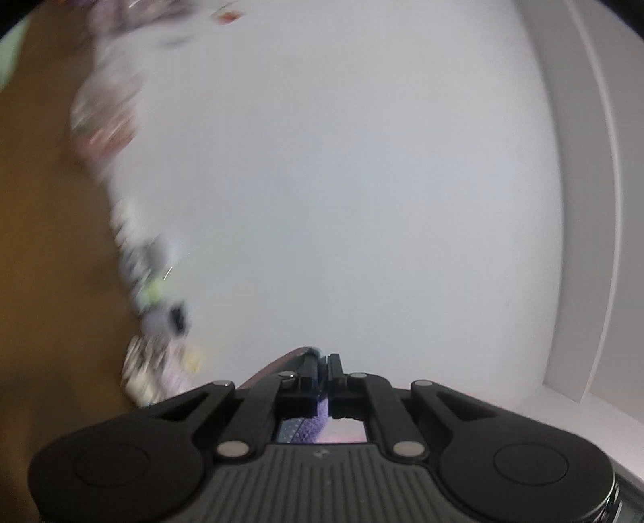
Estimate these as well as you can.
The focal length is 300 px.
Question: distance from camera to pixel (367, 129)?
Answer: 0.724 meters

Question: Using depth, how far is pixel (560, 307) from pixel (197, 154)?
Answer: 1.936 meters

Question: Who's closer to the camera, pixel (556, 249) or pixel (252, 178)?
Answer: pixel (252, 178)

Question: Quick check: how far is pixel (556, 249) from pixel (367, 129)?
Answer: 1.268 meters

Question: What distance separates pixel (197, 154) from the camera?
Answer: 0.598 meters

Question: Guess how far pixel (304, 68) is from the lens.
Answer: 0.620 meters

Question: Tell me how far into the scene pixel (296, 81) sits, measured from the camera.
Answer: 0.624 meters

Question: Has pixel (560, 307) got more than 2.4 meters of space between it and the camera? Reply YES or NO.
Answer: NO

